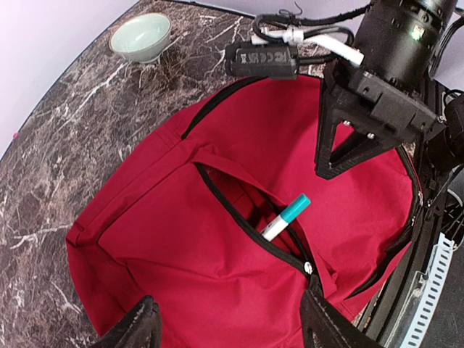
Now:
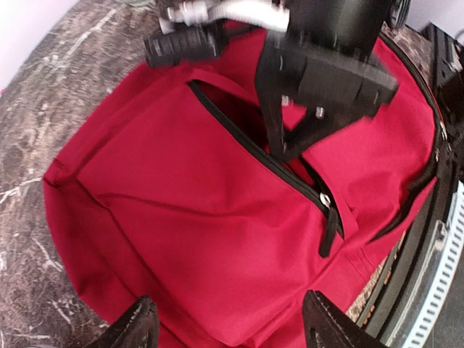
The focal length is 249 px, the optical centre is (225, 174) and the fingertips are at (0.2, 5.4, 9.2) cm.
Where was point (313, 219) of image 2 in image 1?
[298, 283]
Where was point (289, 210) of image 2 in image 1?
[278, 276]
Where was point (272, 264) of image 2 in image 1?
[263, 318]
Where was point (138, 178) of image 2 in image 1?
[152, 246]
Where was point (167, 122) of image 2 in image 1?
[176, 200]
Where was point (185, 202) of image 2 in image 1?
[192, 267]
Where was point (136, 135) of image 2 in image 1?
[149, 209]
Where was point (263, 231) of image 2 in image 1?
[256, 293]
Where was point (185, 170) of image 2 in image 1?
[191, 242]
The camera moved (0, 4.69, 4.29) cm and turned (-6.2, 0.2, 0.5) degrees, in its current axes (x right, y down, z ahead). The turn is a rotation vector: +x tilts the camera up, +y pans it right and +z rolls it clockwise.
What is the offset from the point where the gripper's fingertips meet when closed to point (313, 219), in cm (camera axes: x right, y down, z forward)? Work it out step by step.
Same point in image 1: (298, 283)
Lens distortion: too large to triangulate
Depth: about 20.1 cm
Right of the camera: about 7.5 cm
Down from the camera: about 3.8 cm
From the fingertips = (right, down, depth) - fingertips = (7.5, 3.8, 20.1) - (0.2, 5.4, 9.2) = (7.3, -1.6, 10.9) cm
Would the fingertips close on that exact spot? no
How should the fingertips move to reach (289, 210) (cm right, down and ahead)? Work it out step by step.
Same point in image 1: (278, 276)
Lens distortion: too large to triangulate
Depth: about 20.2 cm
Right of the camera = (x - centre x) * depth / focal length = (289 - 225) * 20.2 / 249 = 5.2 cm
Down from the camera = (y - centre y) * depth / focal length = (210 - 174) * 20.2 / 249 = 2.9 cm
From the fingertips = (right, down, depth) - fingertips = (5.2, 2.9, 20.2) - (0.2, 5.4, 9.2) = (5.0, -2.5, 11.0) cm
Would the fingertips close on that exact spot? no
